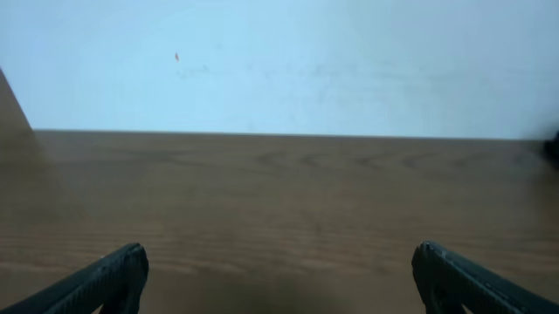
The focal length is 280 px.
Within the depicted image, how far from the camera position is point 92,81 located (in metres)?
0.58

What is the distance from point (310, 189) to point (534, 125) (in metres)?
0.56

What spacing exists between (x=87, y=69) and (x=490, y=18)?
776 mm

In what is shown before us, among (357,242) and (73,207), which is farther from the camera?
(73,207)

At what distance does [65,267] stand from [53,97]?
42.1cm

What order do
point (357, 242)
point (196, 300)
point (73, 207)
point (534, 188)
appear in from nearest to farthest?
point (196, 300)
point (357, 242)
point (73, 207)
point (534, 188)

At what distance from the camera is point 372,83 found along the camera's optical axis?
22.77 inches

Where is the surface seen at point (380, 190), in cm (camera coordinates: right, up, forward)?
(17.0, -5.7, 48.9)

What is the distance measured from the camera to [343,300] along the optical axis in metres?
0.32

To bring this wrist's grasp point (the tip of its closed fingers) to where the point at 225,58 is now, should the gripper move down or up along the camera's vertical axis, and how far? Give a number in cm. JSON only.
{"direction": "up", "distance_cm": 22.6}

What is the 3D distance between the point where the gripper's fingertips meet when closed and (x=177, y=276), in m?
0.30

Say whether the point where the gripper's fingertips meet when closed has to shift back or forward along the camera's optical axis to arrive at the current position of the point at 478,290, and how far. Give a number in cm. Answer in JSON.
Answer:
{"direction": "back", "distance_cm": 3.0}

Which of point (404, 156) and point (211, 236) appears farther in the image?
point (404, 156)

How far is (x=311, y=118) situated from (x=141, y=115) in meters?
0.37

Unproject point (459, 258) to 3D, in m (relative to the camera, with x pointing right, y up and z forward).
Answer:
(0.049, -0.028, 0.077)

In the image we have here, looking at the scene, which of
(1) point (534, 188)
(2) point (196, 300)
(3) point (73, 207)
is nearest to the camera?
(2) point (196, 300)

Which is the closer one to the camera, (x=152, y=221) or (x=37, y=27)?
(x=152, y=221)

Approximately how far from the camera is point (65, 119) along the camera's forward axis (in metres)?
0.62

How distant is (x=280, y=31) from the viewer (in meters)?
0.53

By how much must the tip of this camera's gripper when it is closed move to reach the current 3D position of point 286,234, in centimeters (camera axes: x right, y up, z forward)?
(0.8, -7.5, 30.6)

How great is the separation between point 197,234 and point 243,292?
0.370ft

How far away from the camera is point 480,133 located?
0.64 m

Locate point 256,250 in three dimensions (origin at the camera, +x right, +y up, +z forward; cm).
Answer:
(-3.4, -12.4, 37.5)

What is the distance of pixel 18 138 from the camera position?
600mm

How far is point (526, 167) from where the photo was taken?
22.02 inches

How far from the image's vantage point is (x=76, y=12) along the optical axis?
506mm

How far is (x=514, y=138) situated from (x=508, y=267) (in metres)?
0.42
